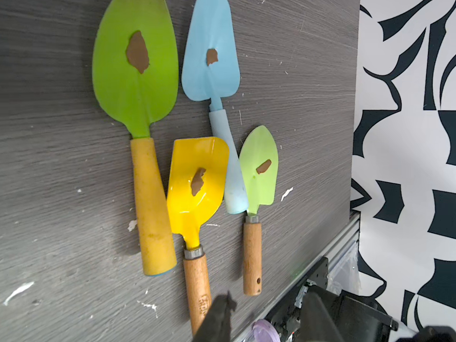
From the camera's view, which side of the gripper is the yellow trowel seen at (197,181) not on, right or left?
right

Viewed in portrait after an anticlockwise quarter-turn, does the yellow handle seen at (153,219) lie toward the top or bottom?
bottom

